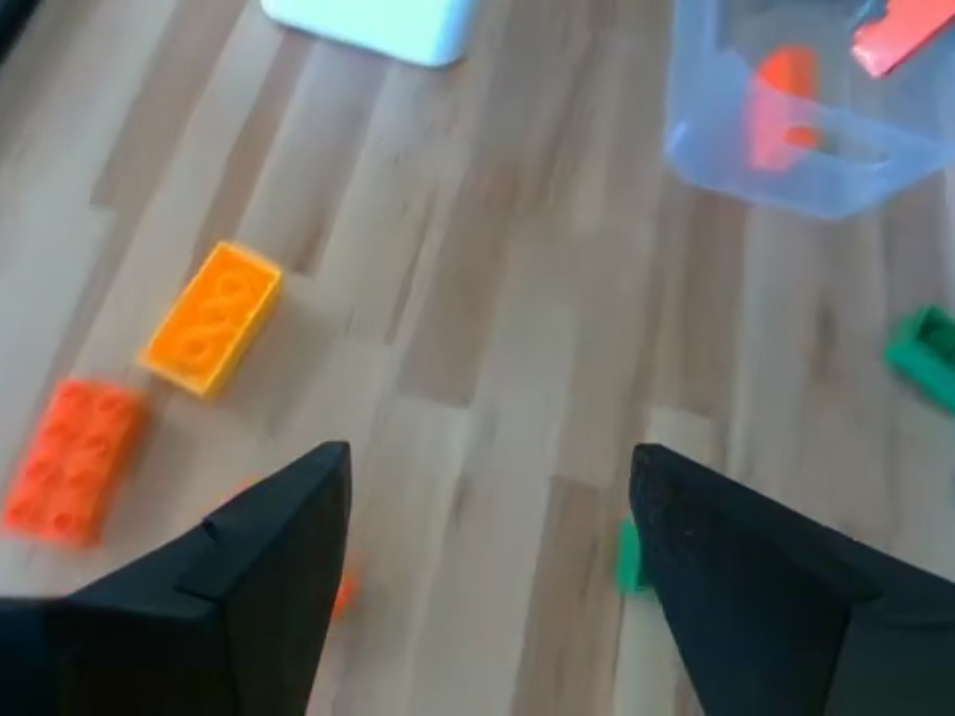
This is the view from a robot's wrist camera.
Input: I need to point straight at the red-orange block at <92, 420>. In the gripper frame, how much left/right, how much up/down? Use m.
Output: left: 0.153 m, down: 0.055 m
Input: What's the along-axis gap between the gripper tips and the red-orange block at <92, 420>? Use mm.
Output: 139 mm
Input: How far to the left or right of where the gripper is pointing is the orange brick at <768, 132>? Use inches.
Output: right: 6.0 in
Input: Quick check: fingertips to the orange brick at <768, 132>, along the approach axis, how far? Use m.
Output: 0.245 m
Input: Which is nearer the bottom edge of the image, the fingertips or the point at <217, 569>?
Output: the point at <217, 569>
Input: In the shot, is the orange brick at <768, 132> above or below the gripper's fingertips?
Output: above
